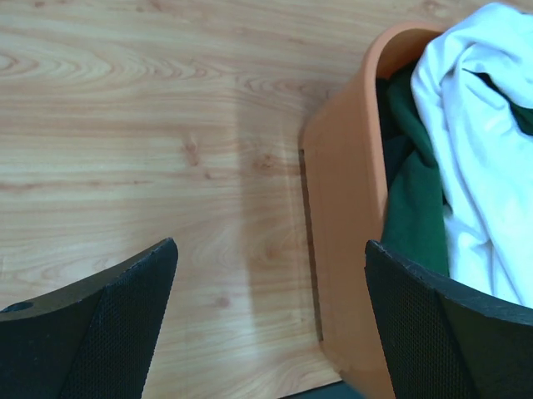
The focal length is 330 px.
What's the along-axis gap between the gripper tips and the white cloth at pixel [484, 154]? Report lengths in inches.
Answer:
4.4 inches.
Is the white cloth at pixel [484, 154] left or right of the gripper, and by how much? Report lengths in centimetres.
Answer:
Right by 16.6 centimetres.
